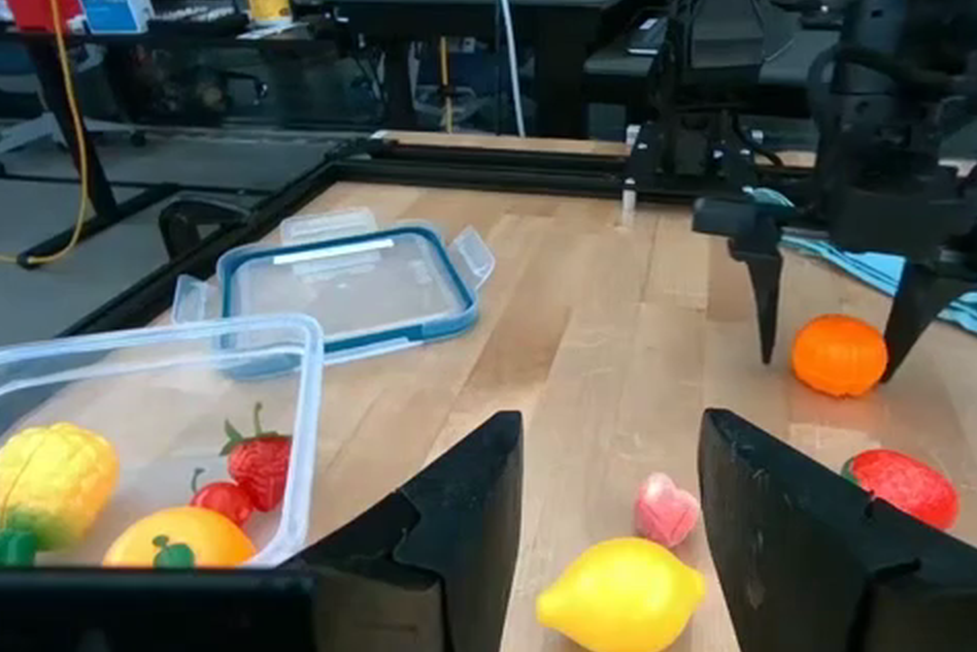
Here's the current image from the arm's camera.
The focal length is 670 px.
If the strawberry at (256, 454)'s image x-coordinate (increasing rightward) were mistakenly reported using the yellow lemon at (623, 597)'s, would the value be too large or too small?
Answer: too large
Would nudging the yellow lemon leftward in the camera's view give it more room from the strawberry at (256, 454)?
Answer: no
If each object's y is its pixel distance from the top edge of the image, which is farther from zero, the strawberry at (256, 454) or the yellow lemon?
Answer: the yellow lemon
